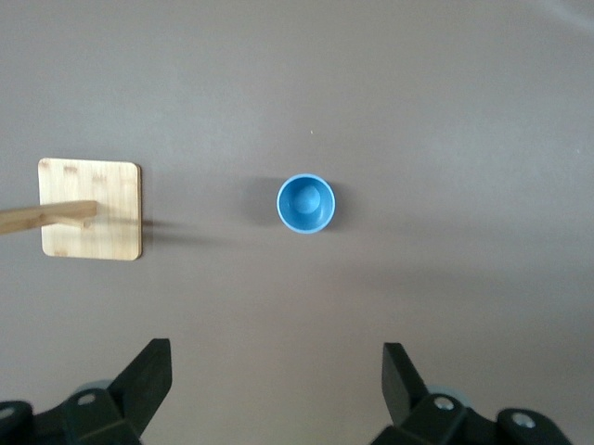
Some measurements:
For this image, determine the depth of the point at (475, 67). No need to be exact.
0.56 metres.
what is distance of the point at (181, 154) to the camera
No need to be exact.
0.58 metres.
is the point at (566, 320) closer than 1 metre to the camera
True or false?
True.
